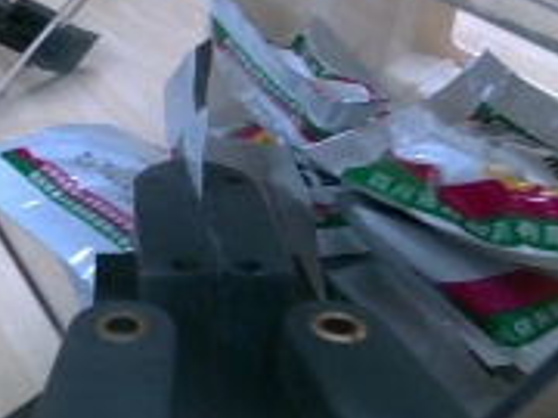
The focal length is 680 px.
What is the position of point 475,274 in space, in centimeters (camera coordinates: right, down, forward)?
(4.3, 1.4, 16.6)

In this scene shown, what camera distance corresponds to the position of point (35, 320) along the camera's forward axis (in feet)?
0.708

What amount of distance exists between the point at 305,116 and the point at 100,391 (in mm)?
119

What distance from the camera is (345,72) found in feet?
0.738

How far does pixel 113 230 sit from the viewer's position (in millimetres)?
140

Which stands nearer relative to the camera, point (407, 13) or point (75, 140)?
point (75, 140)

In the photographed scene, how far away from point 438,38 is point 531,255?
0.561 ft

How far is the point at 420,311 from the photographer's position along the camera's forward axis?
16.3 centimetres

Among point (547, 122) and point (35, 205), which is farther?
point (547, 122)

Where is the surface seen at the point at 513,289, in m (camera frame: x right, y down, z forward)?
(0.051, 0.018, 0.167)

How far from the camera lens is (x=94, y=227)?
140 mm

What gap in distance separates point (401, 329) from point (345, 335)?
0.295 feet

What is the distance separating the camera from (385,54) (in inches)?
10.82

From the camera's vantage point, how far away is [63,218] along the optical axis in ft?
0.462

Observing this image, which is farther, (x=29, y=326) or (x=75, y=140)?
(x=29, y=326)

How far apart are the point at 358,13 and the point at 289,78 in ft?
0.294

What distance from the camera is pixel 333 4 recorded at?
235 mm

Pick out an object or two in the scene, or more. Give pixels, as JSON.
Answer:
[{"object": "silver packet", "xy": [187, 109]}]
